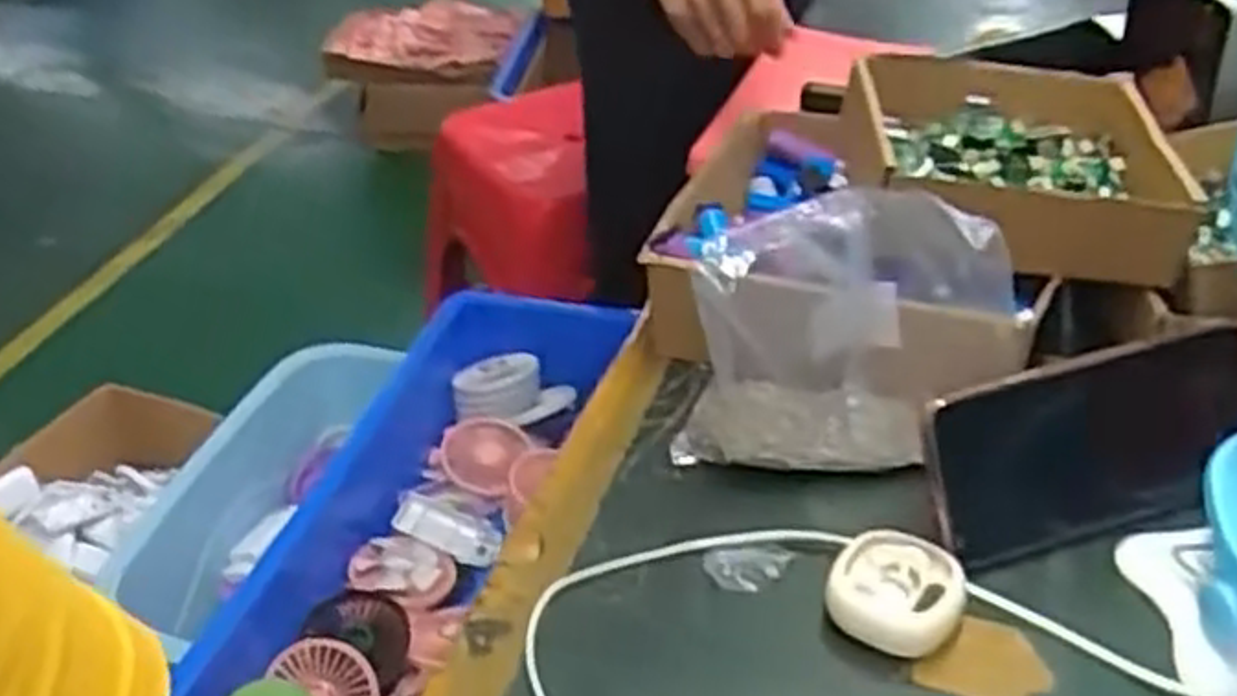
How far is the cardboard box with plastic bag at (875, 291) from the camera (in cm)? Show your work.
Endpoints: (649, 286), (1056, 286)
Physical span ~ 21.1 cm
Apparent span = 1056 - 649 = 407 px
Focal length ~ 1190 px
Depth = focal length * physical span / apparent span = 1190 * 21.1 / 407 = 61.7 cm
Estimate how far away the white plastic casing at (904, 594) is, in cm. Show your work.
Endpoints: (823, 594), (967, 594)
Physical span ~ 6.4 cm
Apparent span = 967 - 823 = 144 px
Depth = focal length * physical span / apparent span = 1190 * 6.4 / 144 = 52.9 cm
